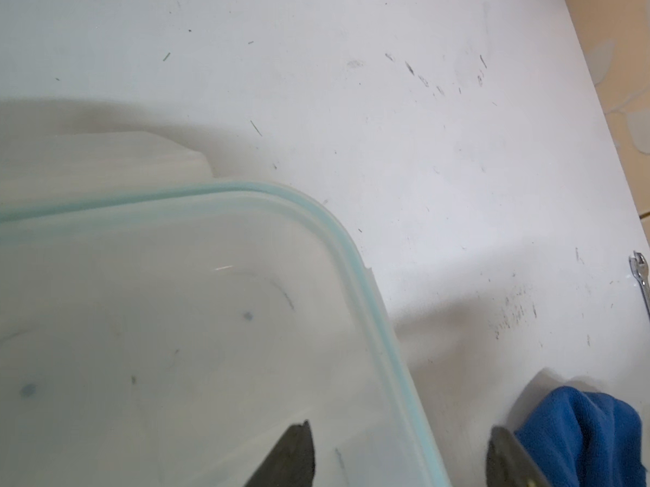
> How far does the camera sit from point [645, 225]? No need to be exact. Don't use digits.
forty-three centimetres
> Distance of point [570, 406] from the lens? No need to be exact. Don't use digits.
twenty-three centimetres
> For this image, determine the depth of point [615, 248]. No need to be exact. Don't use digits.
thirty-four centimetres
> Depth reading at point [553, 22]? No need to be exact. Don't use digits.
forty centimetres
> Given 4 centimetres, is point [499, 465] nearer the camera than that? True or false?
false
